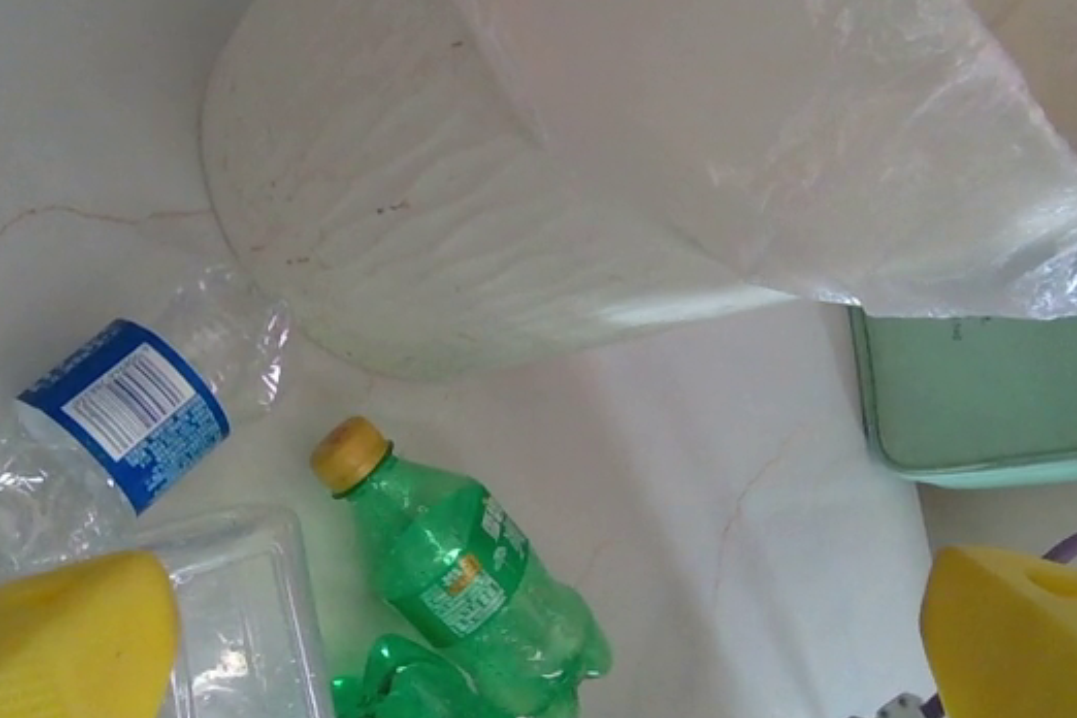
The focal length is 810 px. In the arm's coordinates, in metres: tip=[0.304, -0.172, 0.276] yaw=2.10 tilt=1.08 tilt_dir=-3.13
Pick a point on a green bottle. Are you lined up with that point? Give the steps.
Green bottle: at (471, 578)
Going straight down, the gripper lands at: (27, 632)
Gap right in the image ≈ 0.140 m
Gap up in the image ≈ 0.021 m
Image right, in the arm's axes = (cos(yaw), sin(yaw)) = (cos(2.10), sin(2.10)) = (-0.505, 0.863)
Image up, in the arm's axes = (-sin(yaw), cos(yaw)) = (-0.863, -0.505)
Move = gap right · image right + gap up · image up = 0.140 · (-0.505, 0.863) + 0.021 · (-0.863, -0.505) = (-0.089, 0.110) m
New position = tip + move = (0.304, -0.172) + (-0.089, 0.110) = (0.215, -0.062) m
Length of the move = √((-0.089)² + 0.110²) = 0.141 m
Lined up (within 0.02 m)? 0.141 ≥ 0.02, so no
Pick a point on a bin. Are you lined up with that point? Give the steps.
Bin: at (492, 207)
Going straight down, the gripper lands at: (27, 632)
Gap right in the image ≈ 0.065 m
Gap up in the image ≈ 0.117 m
Image right, in the arm's axes = (cos(yaw), sin(yaw)) = (cos(2.10), sin(2.10)) = (-0.505, 0.863)
Image up, in the arm's axes = (-sin(yaw), cos(yaw)) = (-0.863, -0.505)
Move = gap right · image right + gap up · image up = 0.065 · (-0.505, 0.863) + 0.117 · (-0.863, -0.505) = (-0.134, -0.003) m
New position = tip + move = (0.304, -0.172) + (-0.134, -0.003) = (0.170, -0.175) m
Length of the move = √((-0.134)² + (-0.003)²) = 0.134 m
Lined up (within 0.02 m)? 0.134 ≥ 0.02, so no
